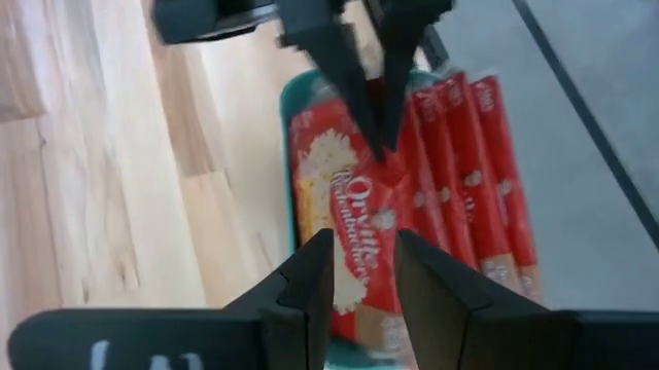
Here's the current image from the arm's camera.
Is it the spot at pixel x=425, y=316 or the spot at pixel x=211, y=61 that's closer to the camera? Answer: spot at pixel x=425, y=316
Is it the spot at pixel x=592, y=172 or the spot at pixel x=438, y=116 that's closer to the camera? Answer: spot at pixel x=438, y=116
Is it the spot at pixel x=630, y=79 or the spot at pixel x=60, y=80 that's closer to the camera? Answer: spot at pixel x=60, y=80
